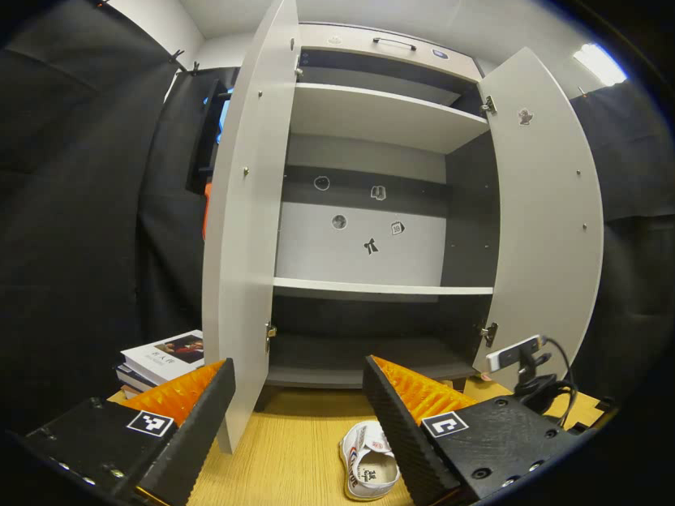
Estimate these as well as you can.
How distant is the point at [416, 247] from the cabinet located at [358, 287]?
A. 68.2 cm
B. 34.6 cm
B
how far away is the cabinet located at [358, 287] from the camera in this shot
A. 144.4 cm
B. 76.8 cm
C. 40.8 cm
C
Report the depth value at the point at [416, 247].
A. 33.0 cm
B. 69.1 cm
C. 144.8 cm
B
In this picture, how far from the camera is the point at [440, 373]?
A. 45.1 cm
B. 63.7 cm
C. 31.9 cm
A
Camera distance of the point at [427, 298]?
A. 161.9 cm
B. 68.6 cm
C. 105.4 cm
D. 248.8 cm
B
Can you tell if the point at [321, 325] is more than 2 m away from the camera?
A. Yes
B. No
B
